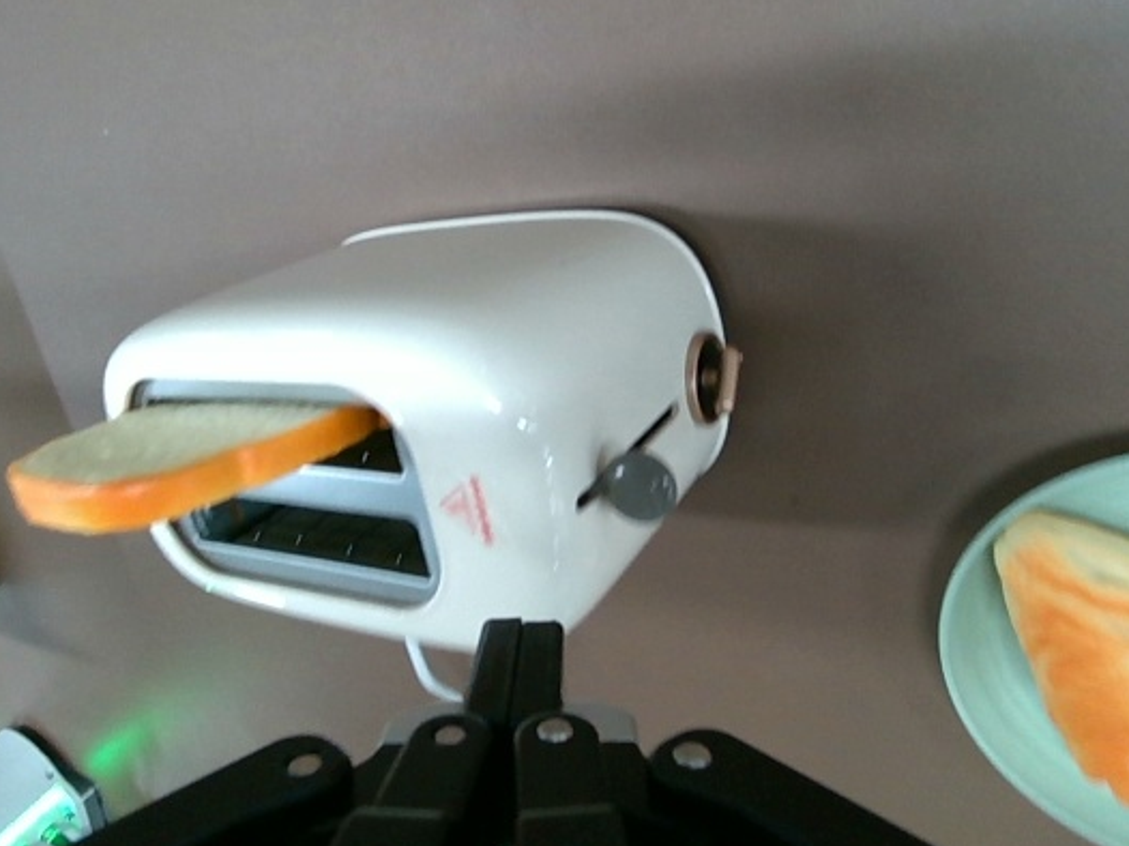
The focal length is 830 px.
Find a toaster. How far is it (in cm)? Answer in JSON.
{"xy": [509, 383], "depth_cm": 24.9}
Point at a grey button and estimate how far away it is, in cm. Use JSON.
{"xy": [640, 486], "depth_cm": 25.2}
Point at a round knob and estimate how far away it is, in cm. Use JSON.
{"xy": [711, 378], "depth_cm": 33.6}
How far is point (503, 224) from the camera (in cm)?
38.8
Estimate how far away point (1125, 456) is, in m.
0.315
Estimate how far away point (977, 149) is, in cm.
30.3
